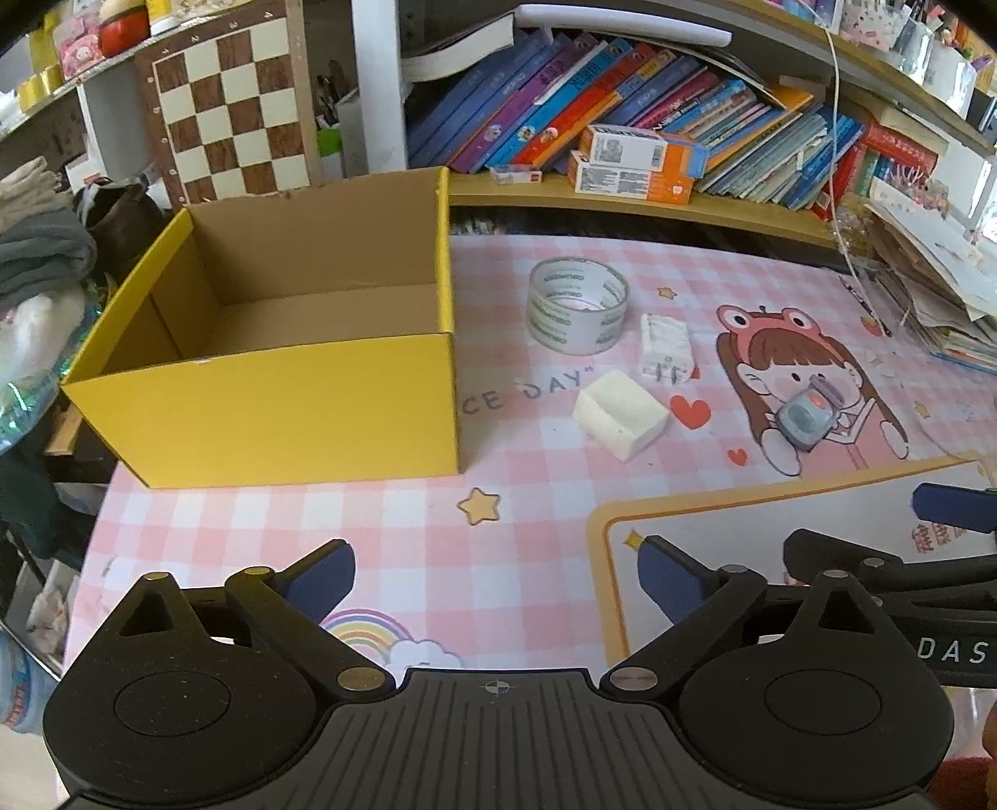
- If the yellow cardboard box at column 310, row 369 were pushed to the left in the image, would it end up nearer the photo's centre?
- no
- If the gripper is at the image centre, which way, left or right, must it move in the image to get away from the yellow cardboard box at column 310, row 369?
- right
